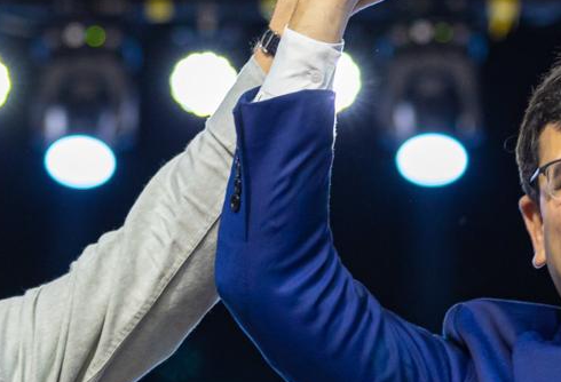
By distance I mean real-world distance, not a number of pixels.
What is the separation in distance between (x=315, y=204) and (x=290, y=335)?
17 centimetres

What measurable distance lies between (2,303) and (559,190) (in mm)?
822

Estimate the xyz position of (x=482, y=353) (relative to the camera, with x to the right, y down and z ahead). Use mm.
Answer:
(271, 219, 2394)

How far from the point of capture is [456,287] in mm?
5750

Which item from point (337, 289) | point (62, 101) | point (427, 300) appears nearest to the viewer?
point (337, 289)

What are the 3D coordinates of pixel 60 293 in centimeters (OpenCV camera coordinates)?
(-32, 15, 255)

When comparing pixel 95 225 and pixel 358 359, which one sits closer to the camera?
pixel 358 359

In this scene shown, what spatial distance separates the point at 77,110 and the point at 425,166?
99 cm

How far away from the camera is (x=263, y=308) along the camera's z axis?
2236 mm

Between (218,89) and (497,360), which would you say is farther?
(218,89)

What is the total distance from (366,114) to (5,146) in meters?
1.23

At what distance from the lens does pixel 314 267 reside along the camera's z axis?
7.40 feet

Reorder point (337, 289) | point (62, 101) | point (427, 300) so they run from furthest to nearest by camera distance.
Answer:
point (427, 300) → point (62, 101) → point (337, 289)

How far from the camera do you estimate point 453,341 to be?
2.46 metres

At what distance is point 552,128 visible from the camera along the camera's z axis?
242cm

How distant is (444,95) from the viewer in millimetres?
4863

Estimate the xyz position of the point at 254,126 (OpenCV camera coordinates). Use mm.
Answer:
(-33, -82, 2264)

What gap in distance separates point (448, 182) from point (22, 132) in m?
1.37

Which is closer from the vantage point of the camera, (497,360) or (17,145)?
(497,360)

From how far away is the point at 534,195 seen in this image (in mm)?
2458

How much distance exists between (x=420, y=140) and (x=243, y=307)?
110 inches

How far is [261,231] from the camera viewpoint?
2.24 m

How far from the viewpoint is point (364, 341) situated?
2.29 meters
